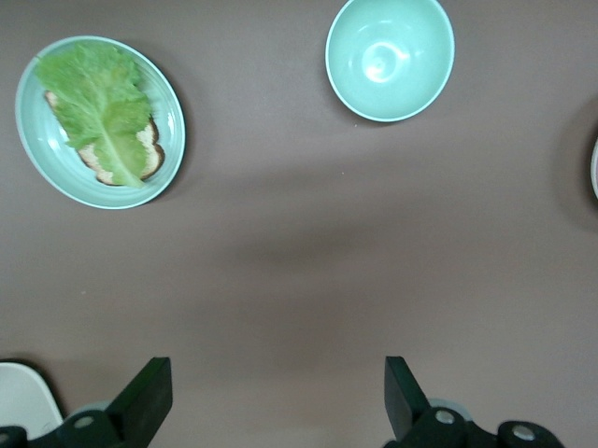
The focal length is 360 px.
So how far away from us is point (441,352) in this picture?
About 53.6 cm
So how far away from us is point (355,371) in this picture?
About 54.8 cm
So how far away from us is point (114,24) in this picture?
About 42.0 cm
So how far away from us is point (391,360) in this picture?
About 14.2 cm
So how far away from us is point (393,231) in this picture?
About 48.5 cm
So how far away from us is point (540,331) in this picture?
About 52.4 cm
